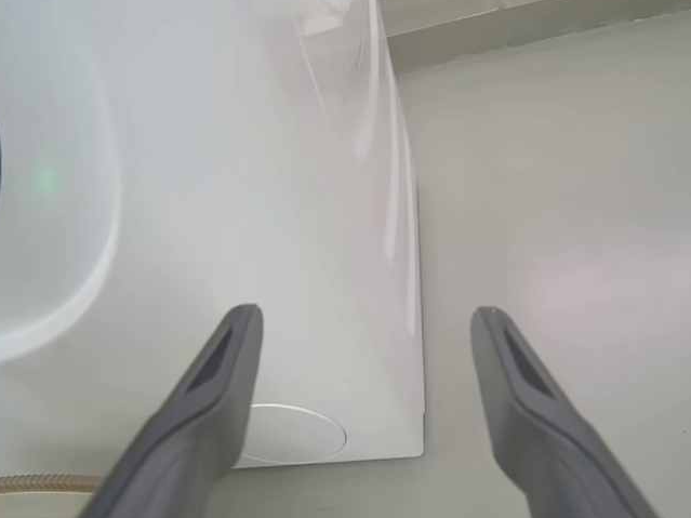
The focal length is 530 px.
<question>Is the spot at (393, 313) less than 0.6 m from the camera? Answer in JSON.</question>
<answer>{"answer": true}</answer>
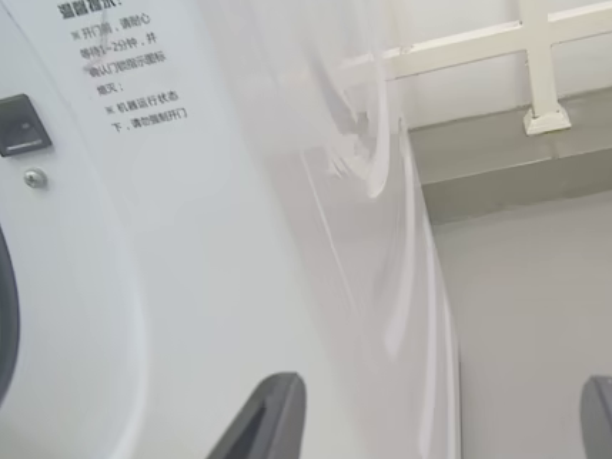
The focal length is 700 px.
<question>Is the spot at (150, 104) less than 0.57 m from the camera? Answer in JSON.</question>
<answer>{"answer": true}</answer>
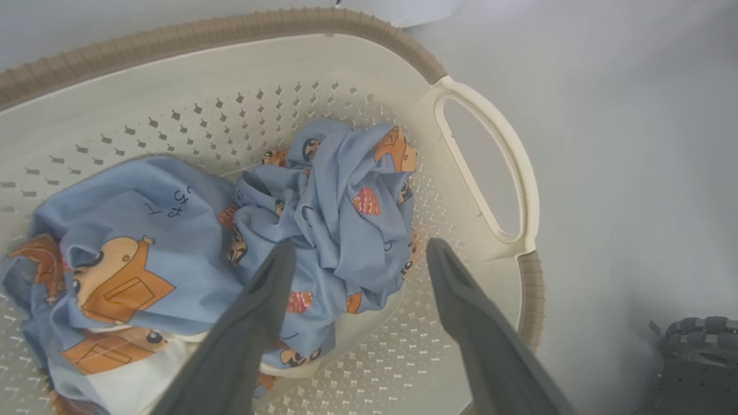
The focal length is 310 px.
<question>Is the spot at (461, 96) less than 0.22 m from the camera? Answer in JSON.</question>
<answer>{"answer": true}</answer>
